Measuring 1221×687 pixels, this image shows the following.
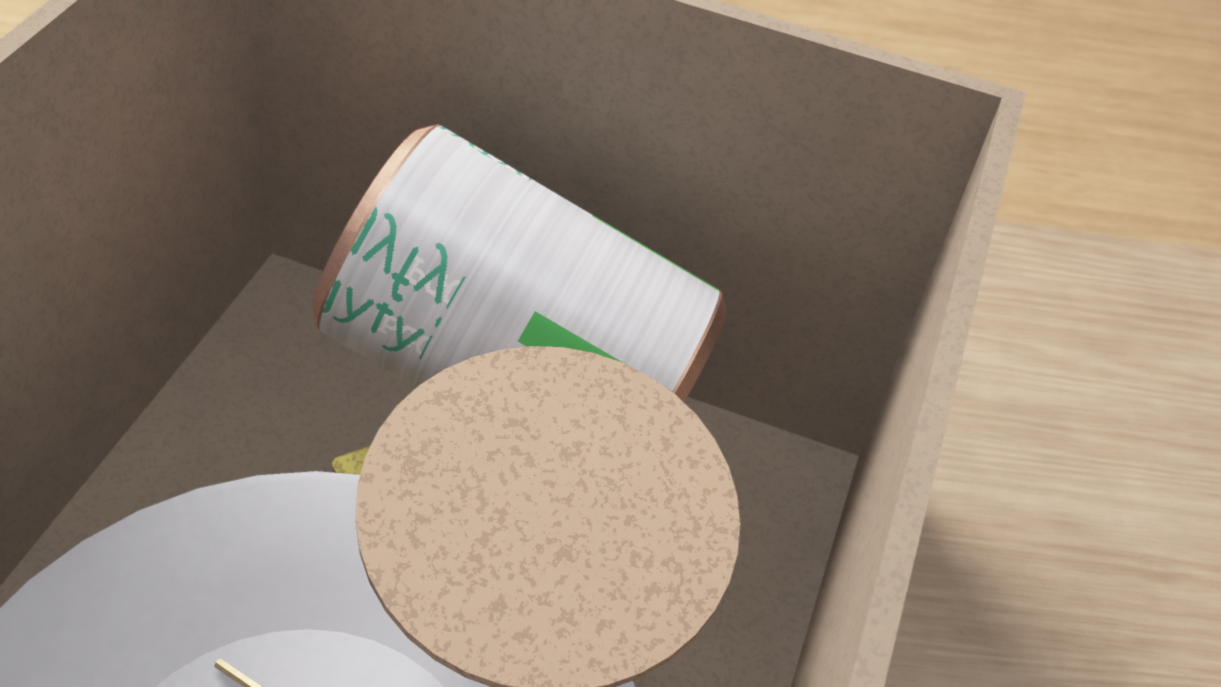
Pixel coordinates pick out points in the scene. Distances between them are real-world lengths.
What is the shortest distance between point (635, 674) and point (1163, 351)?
34.3cm

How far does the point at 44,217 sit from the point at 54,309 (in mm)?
34

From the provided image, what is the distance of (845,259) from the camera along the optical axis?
17.71 inches

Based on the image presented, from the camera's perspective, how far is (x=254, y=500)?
0.389 m

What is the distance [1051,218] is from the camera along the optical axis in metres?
1.734

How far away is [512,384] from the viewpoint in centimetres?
37.6

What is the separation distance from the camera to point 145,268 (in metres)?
0.455

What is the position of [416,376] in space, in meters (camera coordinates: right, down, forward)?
(-0.058, 0.010, 0.406)

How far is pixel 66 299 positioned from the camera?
41.5 cm

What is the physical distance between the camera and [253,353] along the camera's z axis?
511mm

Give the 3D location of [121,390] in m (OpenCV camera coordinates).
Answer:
(-0.169, 0.016, 0.467)

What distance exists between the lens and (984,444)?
1.729 feet

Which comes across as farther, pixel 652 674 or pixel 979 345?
pixel 979 345

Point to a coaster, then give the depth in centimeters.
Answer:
(547, 520), 35.3 centimeters

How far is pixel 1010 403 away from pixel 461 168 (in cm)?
26.3

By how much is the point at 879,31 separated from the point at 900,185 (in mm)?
1643

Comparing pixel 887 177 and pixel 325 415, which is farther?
pixel 325 415

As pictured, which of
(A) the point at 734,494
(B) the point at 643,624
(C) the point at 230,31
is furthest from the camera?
(C) the point at 230,31
